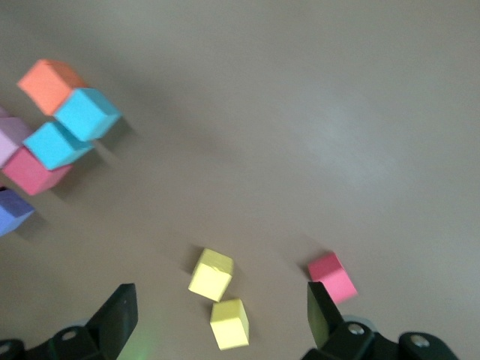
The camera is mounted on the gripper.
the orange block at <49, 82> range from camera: 439 millimeters.
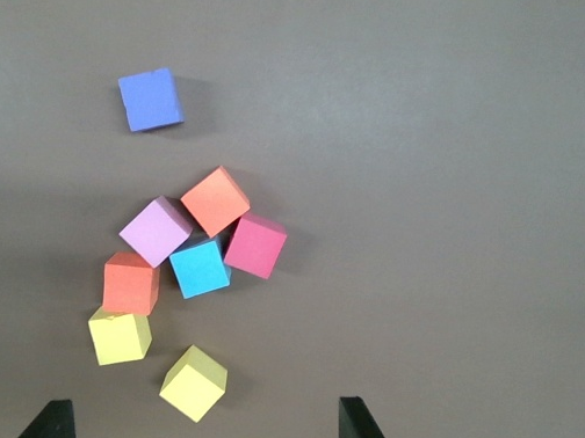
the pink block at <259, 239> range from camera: 534 millimeters.
